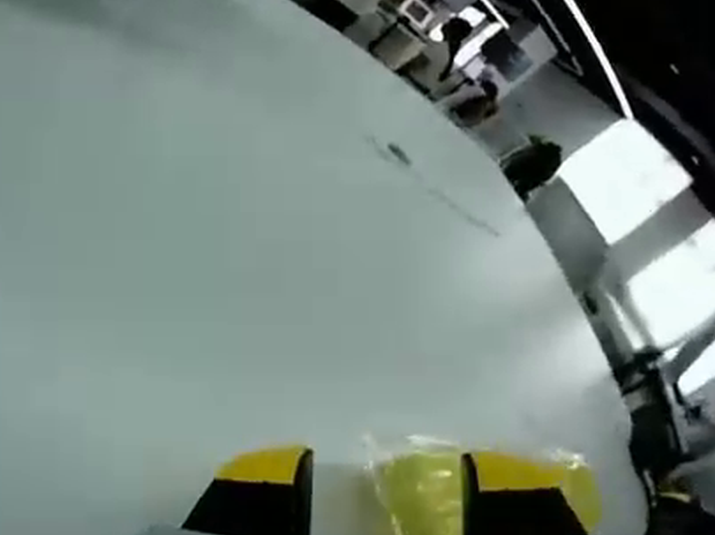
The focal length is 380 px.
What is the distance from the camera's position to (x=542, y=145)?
3.511 meters

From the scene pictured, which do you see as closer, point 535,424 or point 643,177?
point 535,424

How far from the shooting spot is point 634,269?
12.626 feet

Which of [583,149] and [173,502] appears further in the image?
[583,149]

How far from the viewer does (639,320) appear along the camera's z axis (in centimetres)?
361.5

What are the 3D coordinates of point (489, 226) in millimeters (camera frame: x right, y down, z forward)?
(222, -69, 601)

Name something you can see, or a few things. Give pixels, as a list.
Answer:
- round yellow silicone block (569, 486)

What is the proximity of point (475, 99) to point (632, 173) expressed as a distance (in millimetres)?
3046

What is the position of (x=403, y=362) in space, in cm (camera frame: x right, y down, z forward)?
(2.9, 6.2, 23.7)

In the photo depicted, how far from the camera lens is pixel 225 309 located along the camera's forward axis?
17.1cm

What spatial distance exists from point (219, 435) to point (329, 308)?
10.6 centimetres

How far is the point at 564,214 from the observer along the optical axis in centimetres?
141.5

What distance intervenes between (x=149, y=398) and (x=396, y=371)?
150 millimetres

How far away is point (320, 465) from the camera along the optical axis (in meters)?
0.152

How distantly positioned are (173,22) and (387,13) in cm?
336.0

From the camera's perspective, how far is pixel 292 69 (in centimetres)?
42.4

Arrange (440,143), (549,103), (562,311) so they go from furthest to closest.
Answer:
(549,103)
(440,143)
(562,311)

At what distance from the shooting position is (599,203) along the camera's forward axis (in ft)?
14.537
